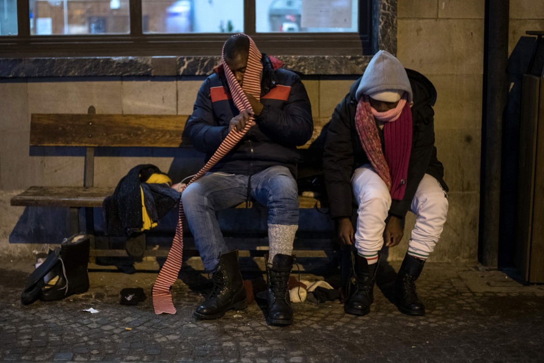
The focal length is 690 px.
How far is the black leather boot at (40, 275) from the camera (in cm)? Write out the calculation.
Edges: (56, 247), (24, 305)
Real size ≈ 43.7 cm
Size in the image = √((56 - 24)² + (305 - 247)²) = 66 px
Distance from the camera = focal length × real size / size in the image = 690 × 43.7 / 66 = 456.9 cm
